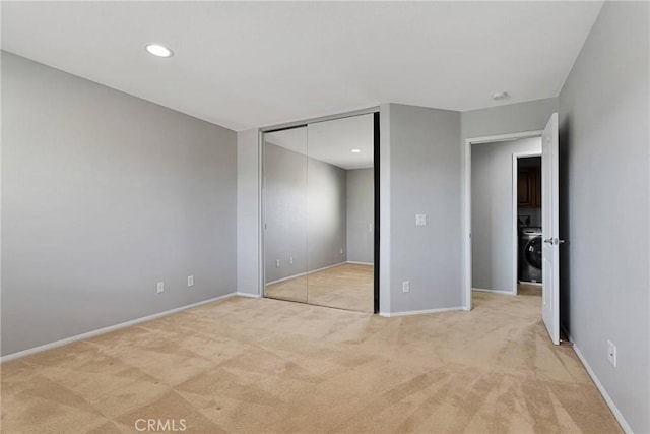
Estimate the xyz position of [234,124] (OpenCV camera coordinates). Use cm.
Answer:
(-121, -123, 439)

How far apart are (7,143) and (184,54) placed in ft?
4.84

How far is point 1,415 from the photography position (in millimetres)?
1792

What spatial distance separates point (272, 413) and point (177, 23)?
2.43 metres

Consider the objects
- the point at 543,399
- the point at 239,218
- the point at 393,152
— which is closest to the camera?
the point at 543,399

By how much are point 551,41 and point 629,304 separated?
1.81m

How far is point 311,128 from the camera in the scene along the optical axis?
13.9 feet

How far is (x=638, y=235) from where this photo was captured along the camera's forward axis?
1518 mm

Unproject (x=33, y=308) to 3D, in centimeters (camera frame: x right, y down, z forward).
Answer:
(-230, 72, 260)

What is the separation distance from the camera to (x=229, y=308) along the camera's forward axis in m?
3.92

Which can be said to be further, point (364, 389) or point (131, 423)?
point (364, 389)

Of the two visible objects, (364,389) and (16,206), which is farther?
(16,206)

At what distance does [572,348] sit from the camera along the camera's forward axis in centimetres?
264

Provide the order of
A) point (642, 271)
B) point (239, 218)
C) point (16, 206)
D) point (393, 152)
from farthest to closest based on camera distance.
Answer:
point (239, 218)
point (393, 152)
point (16, 206)
point (642, 271)

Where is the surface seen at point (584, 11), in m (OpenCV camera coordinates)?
(1.57, -1.24, 1.99)

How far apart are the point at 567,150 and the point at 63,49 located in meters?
4.11

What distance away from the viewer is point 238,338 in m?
2.90

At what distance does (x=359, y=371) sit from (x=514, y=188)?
3695 millimetres

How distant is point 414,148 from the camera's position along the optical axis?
145 inches

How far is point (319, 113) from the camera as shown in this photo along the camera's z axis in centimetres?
392

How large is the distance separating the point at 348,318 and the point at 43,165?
3.05 metres

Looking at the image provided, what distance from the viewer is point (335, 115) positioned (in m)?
3.93
